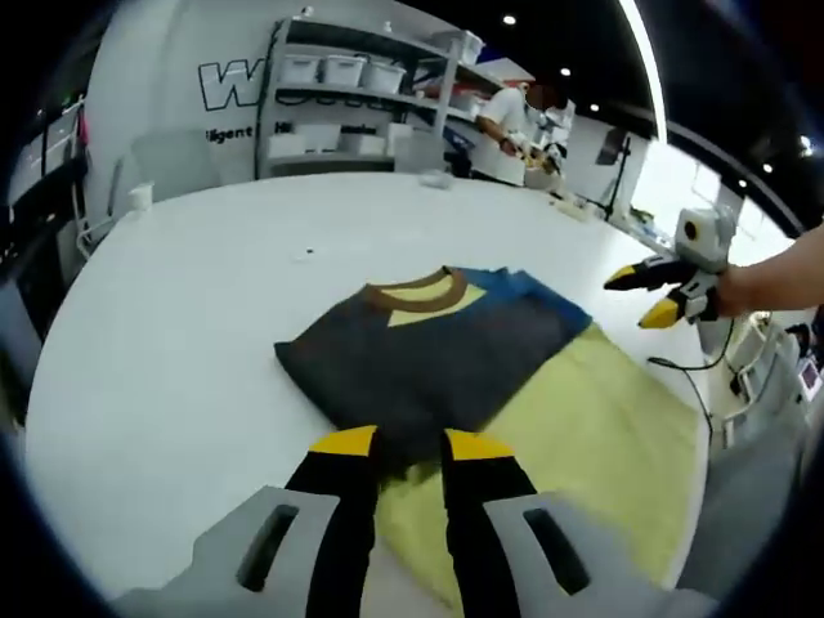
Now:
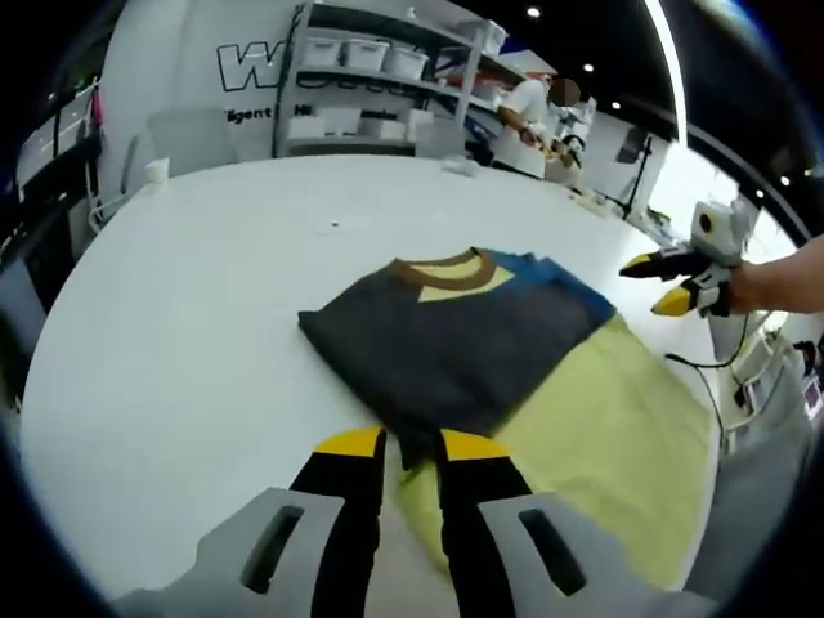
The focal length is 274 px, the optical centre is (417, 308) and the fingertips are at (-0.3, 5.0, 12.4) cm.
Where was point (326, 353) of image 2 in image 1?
[302, 383]
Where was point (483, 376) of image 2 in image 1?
[453, 395]
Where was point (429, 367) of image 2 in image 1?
[400, 390]
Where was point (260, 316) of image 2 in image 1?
[240, 346]
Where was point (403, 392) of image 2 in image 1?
[373, 415]
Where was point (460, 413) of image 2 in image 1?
[428, 432]
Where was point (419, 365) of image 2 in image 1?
[388, 388]
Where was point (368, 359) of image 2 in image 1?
[340, 384]
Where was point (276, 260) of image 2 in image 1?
[253, 290]
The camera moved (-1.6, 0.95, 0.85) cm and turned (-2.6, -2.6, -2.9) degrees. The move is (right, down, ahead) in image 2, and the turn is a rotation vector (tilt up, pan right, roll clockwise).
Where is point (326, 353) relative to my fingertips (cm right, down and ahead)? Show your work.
In image 1: (302, 383)
Lens distortion: too large to triangulate
Estimated depth ≈ 18.0 cm
Right of the camera ≈ -6.3 cm
Down from the camera ≈ 3.1 cm
Offset = (right, down, depth) - fingertips = (-6.3, 3.1, 18.0) - (-0.3, 5.0, 12.4) = (-6.0, -1.9, 5.6) cm
If I closed now, would that point be between the fingertips? no
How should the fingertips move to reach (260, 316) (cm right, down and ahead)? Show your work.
In image 1: (240, 346)
Lens distortion: too large to triangulate
Estimated depth ≈ 19.9 cm
Right of the camera ≈ -12.9 cm
Down from the camera ≈ 0.6 cm
Offset = (right, down, depth) - fingertips = (-12.9, 0.6, 19.9) - (-0.3, 5.0, 12.4) = (-12.6, -4.4, 7.5) cm
If I closed now, would that point be between the fingertips? no
